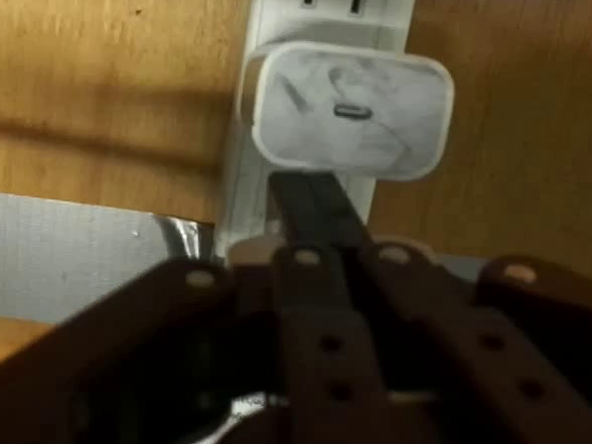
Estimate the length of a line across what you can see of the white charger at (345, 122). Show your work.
Actual size ~ 2.8 cm
Opposite edges: (338, 174), (356, 48)
Size in the image = sqrt((356 - 338)**2 + (174 - 48)**2) = 127 px
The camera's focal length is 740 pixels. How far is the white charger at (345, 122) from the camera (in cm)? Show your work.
Distance from the camera = focal length * actual size / size in the image = 740 * 2.8 / 127 = 16.3 cm
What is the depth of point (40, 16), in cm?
23.2
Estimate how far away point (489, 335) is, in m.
0.102
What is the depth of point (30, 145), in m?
0.245
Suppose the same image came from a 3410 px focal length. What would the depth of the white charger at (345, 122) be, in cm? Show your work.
Distance from the camera = focal length * actual size / size in the image = 3410 * 2.8 / 127 = 75.2 cm
